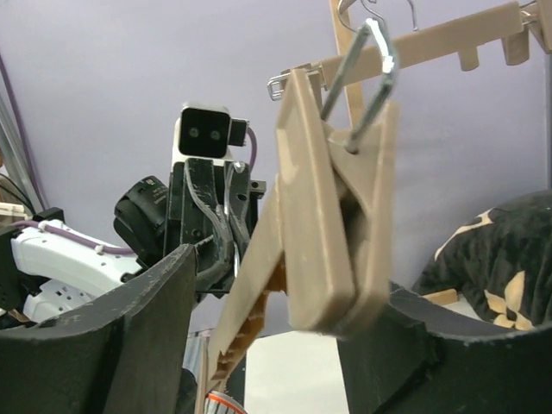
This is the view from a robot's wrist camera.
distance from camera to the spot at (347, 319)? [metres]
0.063
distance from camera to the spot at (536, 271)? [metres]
0.527
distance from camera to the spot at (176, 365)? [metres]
0.113
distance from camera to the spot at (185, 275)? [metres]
0.125
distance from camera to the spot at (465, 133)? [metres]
0.729
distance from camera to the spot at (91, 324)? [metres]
0.069
